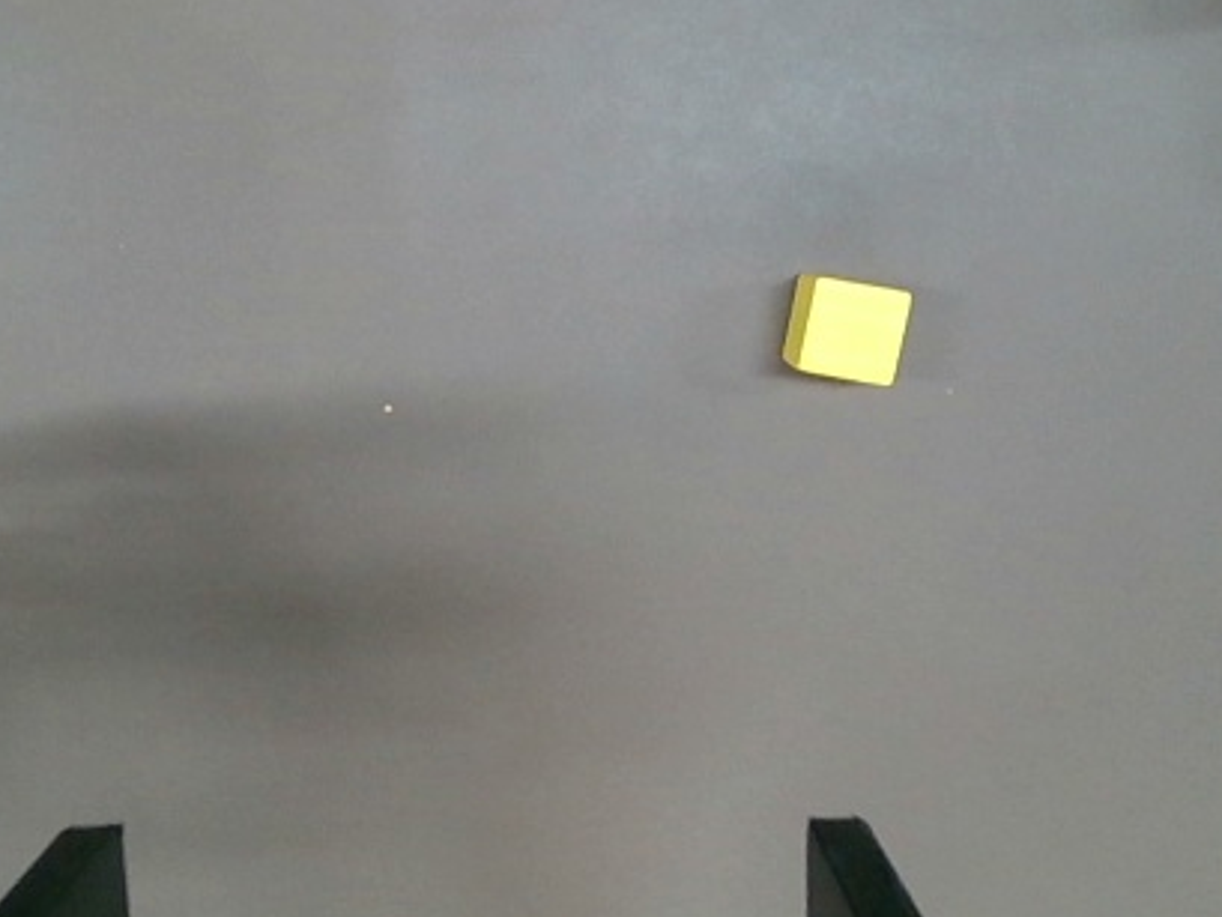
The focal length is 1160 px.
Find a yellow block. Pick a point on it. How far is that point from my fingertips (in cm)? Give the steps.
Where the fingertips would meet: pixel (469, 844), depth ≈ 16.4 cm
Yellow block: pixel (847, 327), depth ≈ 58.8 cm
Forward = object depth − fingertip depth = 58.8 − 16.4 = 42.4 cm
Right of the fingertips ≈ 16.4 cm
Down from the fingertips ≈ -10.9 cm
Total distance = √(forward² + right² + down²) = √(42.4² + 16.4² + (-10.9)²) = 46.7 cm
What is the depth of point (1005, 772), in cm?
67.5
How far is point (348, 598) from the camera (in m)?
0.67
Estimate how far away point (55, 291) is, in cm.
64.3
